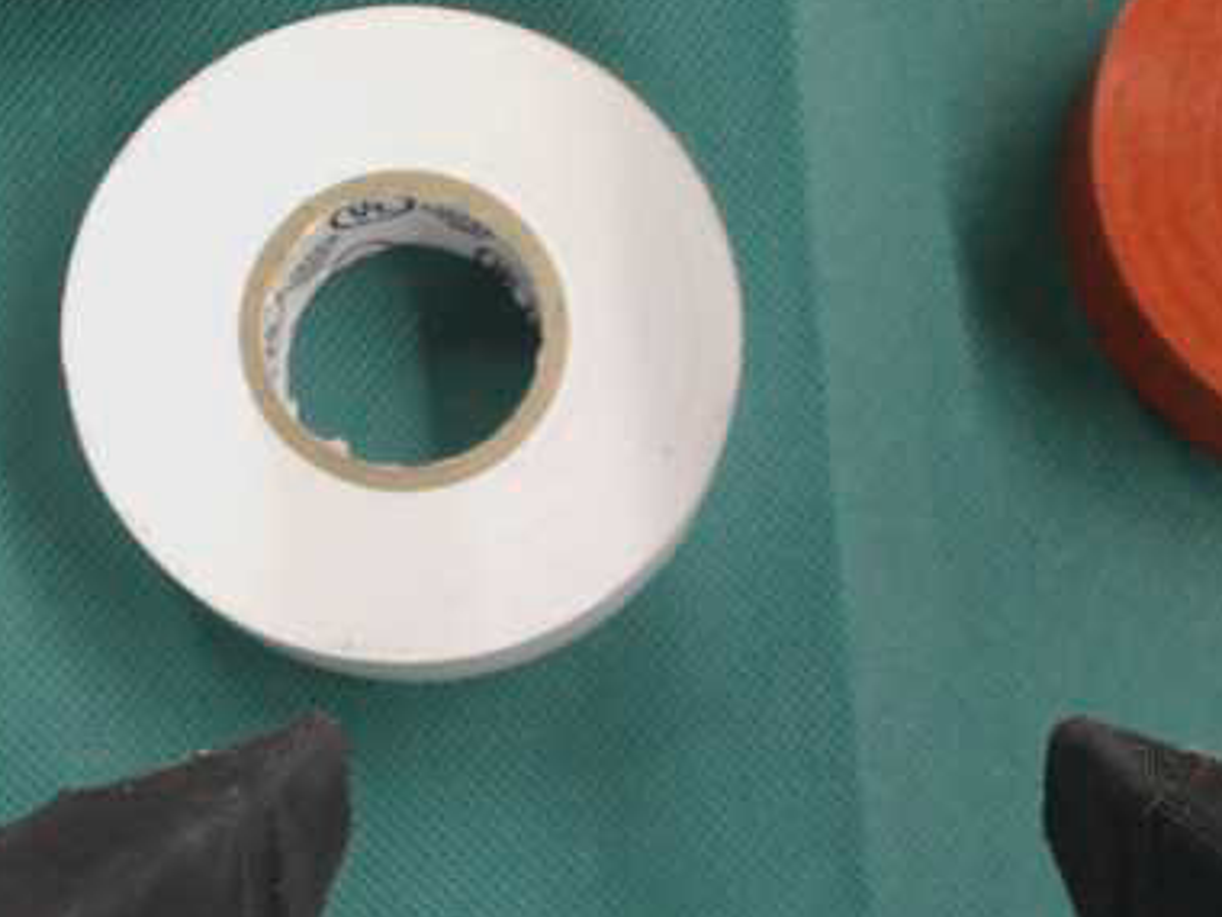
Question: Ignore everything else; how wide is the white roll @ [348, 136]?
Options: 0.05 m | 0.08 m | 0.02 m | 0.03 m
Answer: 0.08 m

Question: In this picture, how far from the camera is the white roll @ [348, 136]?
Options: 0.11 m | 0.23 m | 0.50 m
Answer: 0.23 m

